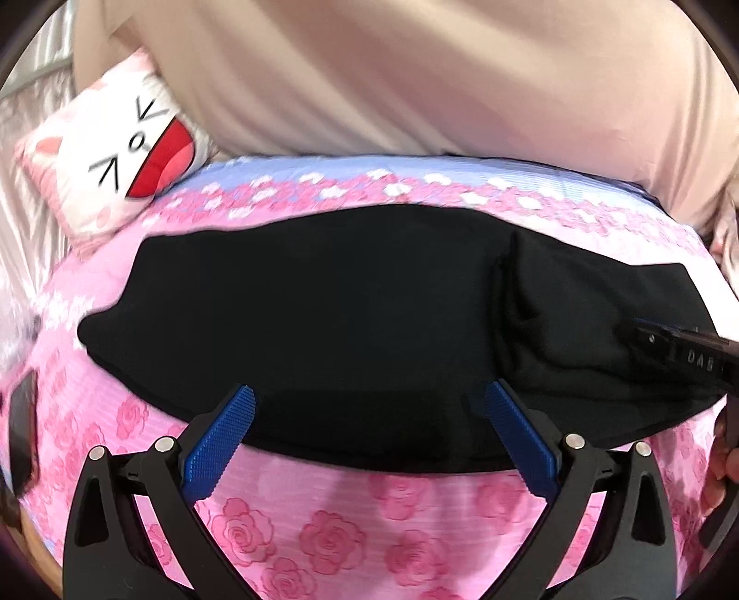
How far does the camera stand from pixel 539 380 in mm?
142

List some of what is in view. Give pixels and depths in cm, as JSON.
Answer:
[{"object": "rose-print bedspread", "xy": [323, 531], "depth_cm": 10.5}]

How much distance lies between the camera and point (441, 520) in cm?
10.7

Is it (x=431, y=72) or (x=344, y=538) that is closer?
(x=344, y=538)

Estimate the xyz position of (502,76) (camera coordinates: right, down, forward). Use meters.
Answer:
(0.186, -0.310, 0.266)

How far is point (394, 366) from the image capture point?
6.33 inches

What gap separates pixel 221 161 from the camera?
0.510m

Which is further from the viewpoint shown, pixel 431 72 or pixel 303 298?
pixel 431 72

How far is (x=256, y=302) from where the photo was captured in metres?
0.192

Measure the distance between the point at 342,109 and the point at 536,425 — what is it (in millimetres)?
484

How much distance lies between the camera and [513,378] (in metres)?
0.146

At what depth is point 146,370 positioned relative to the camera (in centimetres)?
16.0

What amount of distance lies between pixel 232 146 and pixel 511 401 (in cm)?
62.3

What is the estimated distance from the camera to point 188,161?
0.446 meters

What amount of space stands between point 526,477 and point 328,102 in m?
0.504

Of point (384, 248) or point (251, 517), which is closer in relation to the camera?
point (251, 517)

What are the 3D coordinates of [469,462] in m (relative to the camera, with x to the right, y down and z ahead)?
(0.054, 0.085, 0.125)

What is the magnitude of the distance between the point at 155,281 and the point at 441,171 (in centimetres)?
42.2
